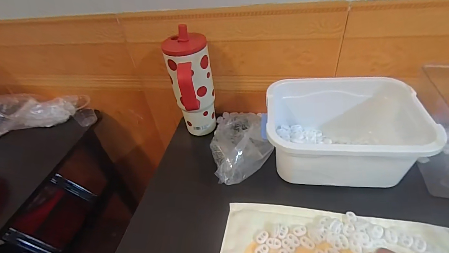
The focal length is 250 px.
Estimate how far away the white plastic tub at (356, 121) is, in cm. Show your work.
Opposite edges: (266, 132), (445, 132)
Actual span: about 33.2 cm
Span in pixels = 445 - 266 = 179 px
Depth = focal length * actual span / span in pixels = 250 * 33.2 / 179 = 46.4 cm
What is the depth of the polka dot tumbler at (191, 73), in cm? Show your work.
Opposite edges: (179, 24), (206, 135)
Actual span: about 23.2 cm
Span in pixels = sqrt((206 - 179)^2 + (135 - 24)^2) = 114 px
Depth = focal length * actual span / span in pixels = 250 * 23.2 / 114 = 50.9 cm
